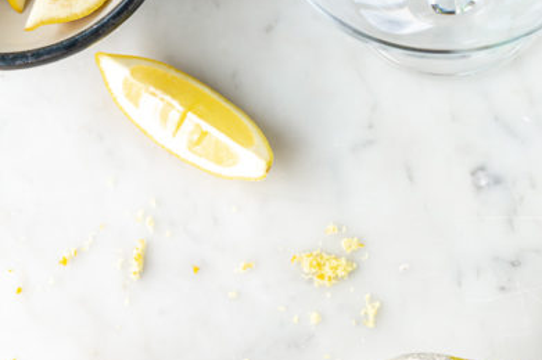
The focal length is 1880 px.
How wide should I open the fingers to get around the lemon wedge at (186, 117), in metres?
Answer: That'd be about 0.02 m.
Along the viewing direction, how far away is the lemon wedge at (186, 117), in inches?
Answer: Approximately 21 in.
